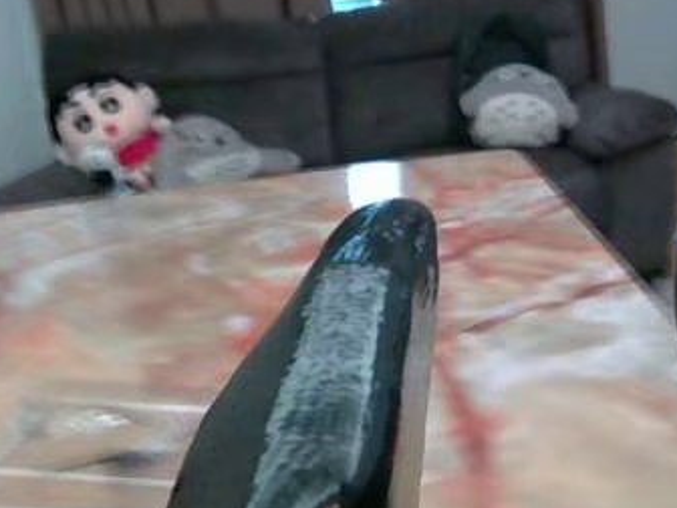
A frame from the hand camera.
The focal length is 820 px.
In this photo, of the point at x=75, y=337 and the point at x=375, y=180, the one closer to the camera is the point at x=75, y=337.
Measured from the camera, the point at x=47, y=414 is 483 mm away.
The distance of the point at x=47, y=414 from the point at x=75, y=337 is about 163 mm.
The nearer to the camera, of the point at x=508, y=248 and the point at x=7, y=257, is the point at x=508, y=248.
